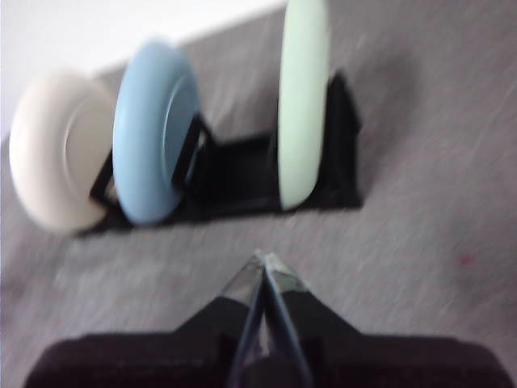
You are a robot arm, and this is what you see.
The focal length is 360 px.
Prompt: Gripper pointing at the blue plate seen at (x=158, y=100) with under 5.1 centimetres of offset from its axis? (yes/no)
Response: No

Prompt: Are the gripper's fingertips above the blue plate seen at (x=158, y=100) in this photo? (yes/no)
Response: No

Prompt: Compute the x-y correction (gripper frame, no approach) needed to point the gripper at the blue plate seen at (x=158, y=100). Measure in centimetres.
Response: Left by 9.1 centimetres, up by 3.2 centimetres

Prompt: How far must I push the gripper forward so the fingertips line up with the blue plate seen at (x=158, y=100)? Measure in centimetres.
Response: About 20.9 centimetres

